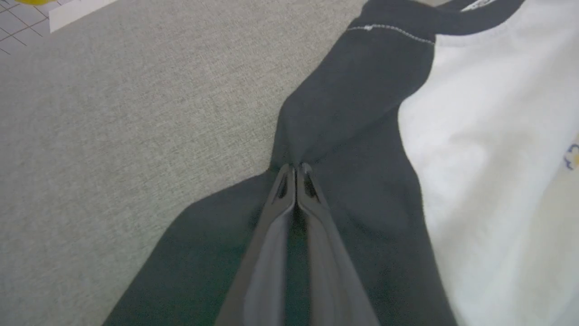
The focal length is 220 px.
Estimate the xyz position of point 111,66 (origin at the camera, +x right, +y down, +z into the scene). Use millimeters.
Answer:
(-126, -64, 156)

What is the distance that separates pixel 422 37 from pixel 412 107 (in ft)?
0.17

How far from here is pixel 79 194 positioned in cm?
12.6

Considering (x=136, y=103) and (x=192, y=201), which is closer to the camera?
(x=192, y=201)

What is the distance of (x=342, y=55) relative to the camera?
0.14 meters

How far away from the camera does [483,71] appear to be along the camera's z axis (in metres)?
0.13

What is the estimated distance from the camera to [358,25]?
143 millimetres

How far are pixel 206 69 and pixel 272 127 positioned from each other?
0.208 ft

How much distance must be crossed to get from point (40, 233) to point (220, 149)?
0.11 meters

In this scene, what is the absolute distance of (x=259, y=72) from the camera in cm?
14.3

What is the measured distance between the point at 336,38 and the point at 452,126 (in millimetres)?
90

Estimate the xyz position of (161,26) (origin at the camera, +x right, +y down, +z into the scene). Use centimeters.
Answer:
(-9.5, -9.8, 16.6)

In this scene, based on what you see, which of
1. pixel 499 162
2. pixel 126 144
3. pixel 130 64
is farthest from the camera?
pixel 130 64

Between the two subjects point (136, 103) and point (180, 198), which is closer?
point (180, 198)

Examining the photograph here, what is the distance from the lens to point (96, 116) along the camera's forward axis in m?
0.14

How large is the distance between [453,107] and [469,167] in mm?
36

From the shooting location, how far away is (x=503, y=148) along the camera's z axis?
0.12 m

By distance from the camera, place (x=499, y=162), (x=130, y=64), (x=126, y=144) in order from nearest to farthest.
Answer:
(x=499, y=162)
(x=126, y=144)
(x=130, y=64)

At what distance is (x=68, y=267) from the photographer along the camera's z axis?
0.11 metres

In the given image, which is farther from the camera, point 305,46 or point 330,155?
point 305,46

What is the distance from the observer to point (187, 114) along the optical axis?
0.451 ft

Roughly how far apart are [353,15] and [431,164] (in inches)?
4.47

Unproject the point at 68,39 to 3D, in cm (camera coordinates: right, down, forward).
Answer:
(-17.9, -9.5, 17.3)
